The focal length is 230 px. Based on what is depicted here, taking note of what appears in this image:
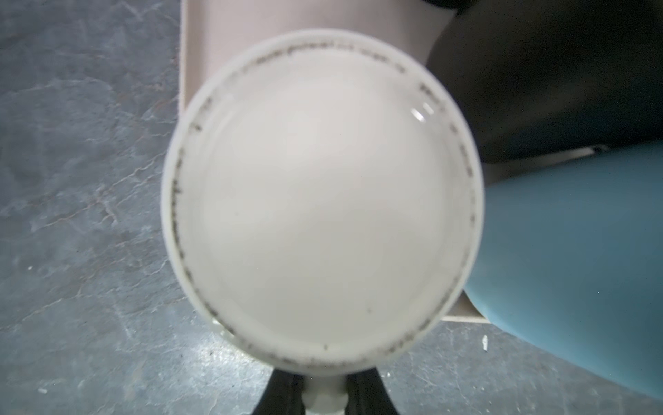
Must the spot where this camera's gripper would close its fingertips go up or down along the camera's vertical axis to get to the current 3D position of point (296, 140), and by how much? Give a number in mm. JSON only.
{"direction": "up", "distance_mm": 65}

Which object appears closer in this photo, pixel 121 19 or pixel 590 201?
pixel 590 201

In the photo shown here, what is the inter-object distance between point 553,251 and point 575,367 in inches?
4.97

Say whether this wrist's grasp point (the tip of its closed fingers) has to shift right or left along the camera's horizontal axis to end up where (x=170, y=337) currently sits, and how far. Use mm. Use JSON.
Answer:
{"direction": "left", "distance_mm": 93}

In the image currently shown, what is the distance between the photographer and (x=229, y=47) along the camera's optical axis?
5.06 inches

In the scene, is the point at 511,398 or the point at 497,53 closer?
the point at 497,53

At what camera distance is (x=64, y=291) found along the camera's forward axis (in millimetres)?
139

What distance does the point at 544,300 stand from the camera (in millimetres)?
86

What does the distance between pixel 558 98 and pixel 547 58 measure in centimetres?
1.3

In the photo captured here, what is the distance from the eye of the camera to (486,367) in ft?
0.47

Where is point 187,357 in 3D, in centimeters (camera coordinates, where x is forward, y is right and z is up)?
(14.2, -8.4, -8.7)

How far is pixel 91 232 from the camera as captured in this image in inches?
5.40

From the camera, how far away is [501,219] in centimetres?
10.6

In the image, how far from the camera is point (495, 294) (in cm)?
10.9

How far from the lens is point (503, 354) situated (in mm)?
143

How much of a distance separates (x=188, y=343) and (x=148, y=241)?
0.06m

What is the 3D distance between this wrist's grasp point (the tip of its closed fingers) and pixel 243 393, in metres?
0.09

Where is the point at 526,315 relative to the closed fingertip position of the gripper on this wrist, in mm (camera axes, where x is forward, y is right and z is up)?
(3, 87, 7)

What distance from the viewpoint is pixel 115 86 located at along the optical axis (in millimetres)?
132

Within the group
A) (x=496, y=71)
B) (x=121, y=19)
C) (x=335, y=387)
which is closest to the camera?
(x=335, y=387)

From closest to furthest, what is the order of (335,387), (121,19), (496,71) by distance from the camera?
(335,387) → (496,71) → (121,19)

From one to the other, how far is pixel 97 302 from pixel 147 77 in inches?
5.06

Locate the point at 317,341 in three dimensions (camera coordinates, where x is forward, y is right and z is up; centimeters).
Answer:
(5.6, -0.2, -3.1)

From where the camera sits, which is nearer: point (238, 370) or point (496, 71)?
point (496, 71)

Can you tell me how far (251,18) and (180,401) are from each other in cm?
21.7

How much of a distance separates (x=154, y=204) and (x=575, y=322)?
0.20 m

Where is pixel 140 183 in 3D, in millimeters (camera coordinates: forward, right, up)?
(136, -107, 12)
